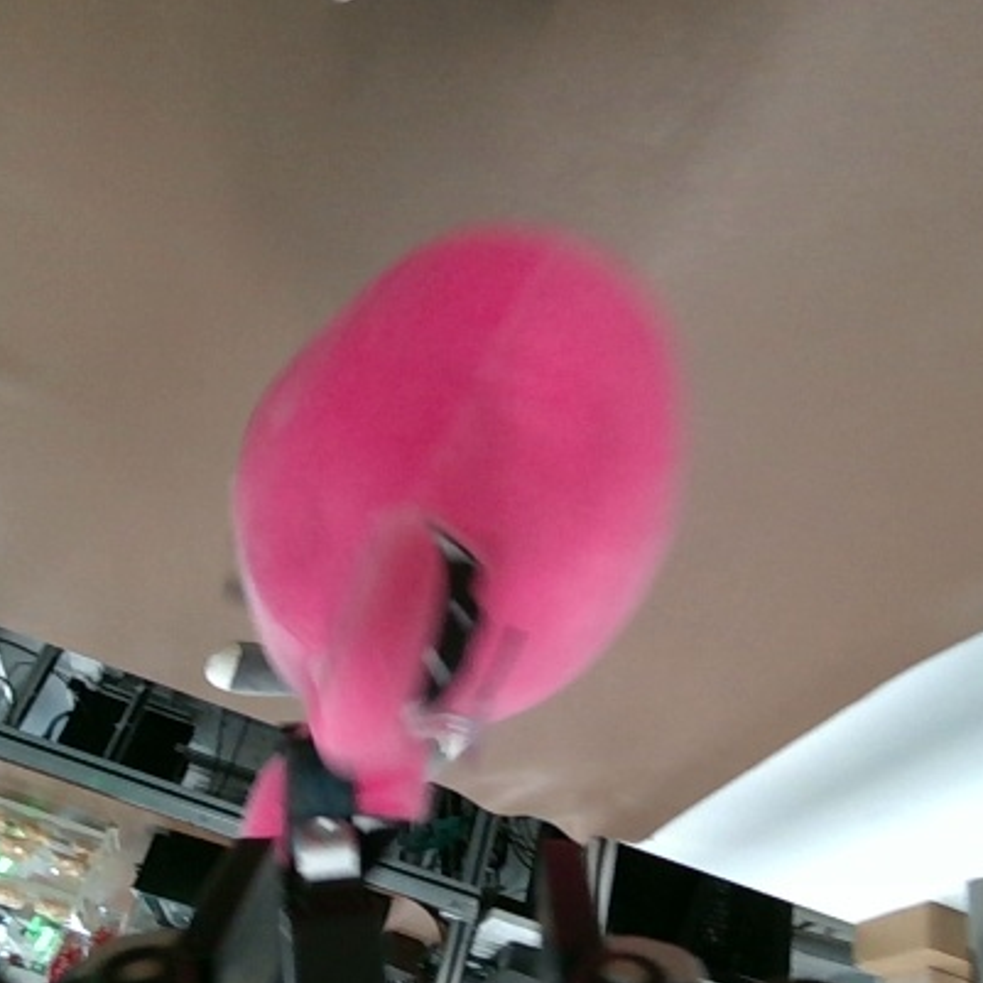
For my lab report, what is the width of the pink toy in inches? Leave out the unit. 6.8
